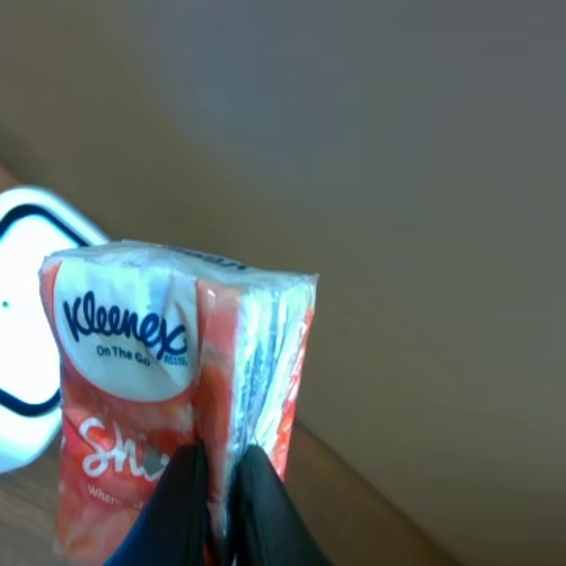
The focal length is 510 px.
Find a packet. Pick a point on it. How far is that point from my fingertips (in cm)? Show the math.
Where the fingertips would meet: pixel (220, 468), depth: about 9.5 cm
Packet: pixel (180, 323), depth: about 8.9 cm
Ahead = object depth - fingertip depth = 8.9 - 9.5 = -0.6 cm
Right of the fingertips: about -0.7 cm
Down from the fingertips: about -2.8 cm
Straight-line distance = sqrt(ahead^2 + right^2 + down^2) = sqrt((-0.6)^2 + (-0.7)^2 + (-2.8)^2) = 2.9 cm
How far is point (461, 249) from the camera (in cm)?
28.4
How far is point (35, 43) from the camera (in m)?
0.256
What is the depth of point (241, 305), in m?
0.083
